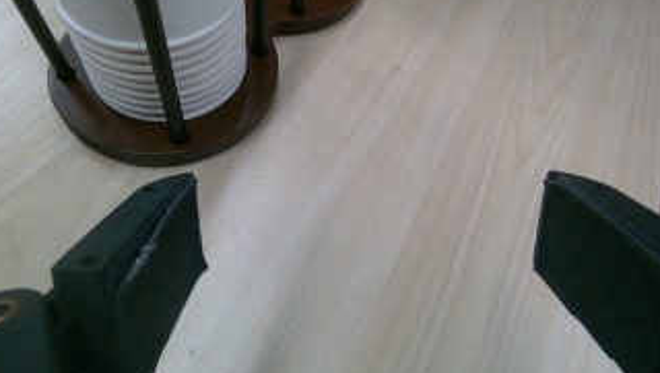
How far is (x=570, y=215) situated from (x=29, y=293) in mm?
93

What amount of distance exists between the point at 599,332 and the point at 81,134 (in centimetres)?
19.7

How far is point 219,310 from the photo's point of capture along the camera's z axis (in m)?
0.173

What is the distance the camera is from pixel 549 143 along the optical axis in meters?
0.233

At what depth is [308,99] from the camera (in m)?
0.228

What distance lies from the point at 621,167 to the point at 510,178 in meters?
0.064

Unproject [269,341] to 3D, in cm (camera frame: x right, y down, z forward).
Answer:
(-2.3, 5.8, 17.0)

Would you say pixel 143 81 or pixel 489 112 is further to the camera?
pixel 489 112

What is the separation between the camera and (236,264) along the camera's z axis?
182mm

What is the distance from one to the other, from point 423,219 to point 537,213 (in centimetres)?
5.6

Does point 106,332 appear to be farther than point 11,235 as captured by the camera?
No

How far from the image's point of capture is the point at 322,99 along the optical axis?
0.229 metres

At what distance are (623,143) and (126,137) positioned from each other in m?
0.250

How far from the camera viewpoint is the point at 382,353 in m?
0.173

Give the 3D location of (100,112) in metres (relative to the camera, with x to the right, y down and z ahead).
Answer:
(-0.102, -0.033, 0.195)

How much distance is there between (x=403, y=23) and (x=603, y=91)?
12.2cm

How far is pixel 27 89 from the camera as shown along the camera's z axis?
0.689 feet

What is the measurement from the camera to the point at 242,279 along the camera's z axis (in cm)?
17.9

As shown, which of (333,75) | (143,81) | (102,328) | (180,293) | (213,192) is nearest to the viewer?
(102,328)

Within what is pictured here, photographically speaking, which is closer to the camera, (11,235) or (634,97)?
(11,235)

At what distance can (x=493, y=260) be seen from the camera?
0.646 ft

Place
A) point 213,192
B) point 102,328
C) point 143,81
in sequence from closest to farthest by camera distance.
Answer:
point 102,328
point 143,81
point 213,192

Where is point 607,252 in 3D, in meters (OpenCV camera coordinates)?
(0.047, 0.011, 0.077)
